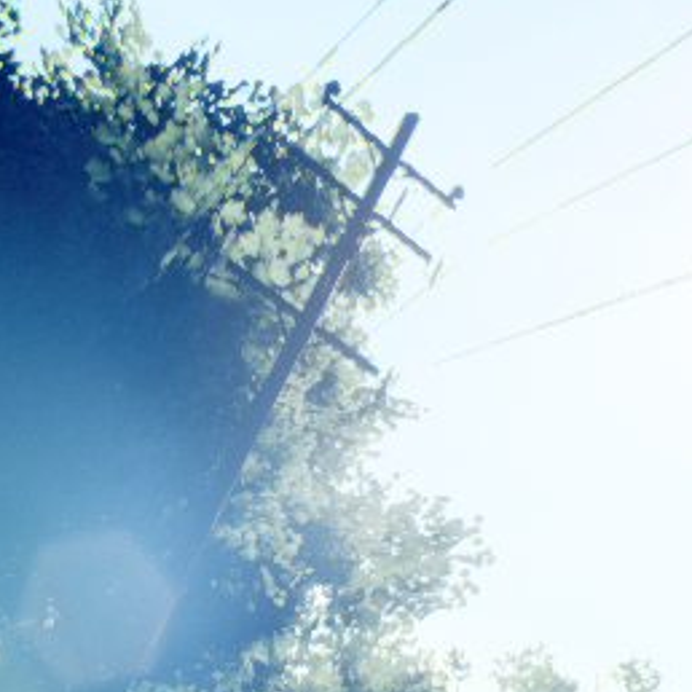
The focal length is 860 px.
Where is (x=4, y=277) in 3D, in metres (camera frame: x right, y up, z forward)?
(-7.52, 1.38, 18.74)

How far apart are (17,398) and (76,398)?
2154mm

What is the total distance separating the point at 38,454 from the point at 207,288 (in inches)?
224

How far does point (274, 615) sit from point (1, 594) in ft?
32.2

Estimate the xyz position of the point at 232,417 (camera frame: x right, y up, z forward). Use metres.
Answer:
(-2.82, -1.81, 20.61)

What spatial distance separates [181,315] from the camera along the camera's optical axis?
19.0m

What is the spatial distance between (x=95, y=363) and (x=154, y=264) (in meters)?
3.16

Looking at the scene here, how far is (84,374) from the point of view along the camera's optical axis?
19658mm

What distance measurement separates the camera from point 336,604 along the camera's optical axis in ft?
87.6

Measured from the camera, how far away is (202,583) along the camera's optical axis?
2214cm

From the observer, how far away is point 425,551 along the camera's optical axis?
85.2 ft

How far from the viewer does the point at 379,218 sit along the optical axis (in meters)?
10.5

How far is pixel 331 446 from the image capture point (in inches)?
1365

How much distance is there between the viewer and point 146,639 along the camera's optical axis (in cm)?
721

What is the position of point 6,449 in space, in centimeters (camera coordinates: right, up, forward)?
(-841, -257, 2033)

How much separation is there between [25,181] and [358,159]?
15318 mm

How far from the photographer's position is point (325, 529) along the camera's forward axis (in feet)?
92.1
